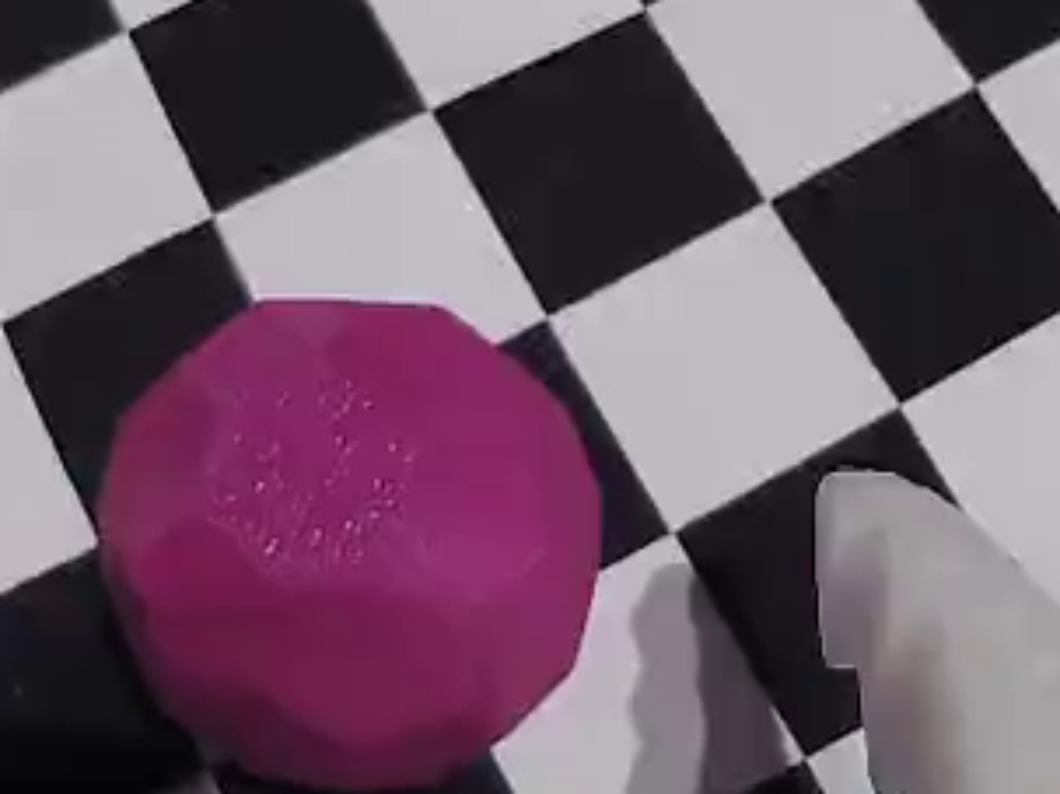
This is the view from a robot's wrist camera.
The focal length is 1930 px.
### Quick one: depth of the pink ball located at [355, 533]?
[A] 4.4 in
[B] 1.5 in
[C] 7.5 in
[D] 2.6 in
A

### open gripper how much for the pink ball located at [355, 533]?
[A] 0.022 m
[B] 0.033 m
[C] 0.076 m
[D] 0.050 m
B

